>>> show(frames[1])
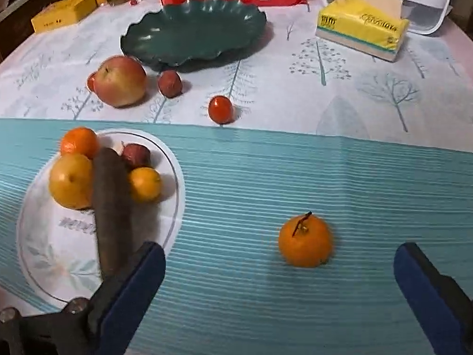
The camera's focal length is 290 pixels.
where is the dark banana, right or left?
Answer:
left
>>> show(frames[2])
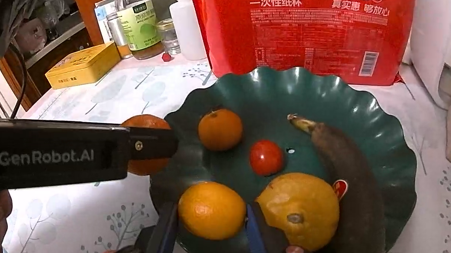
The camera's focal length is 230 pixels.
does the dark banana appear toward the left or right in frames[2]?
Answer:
right
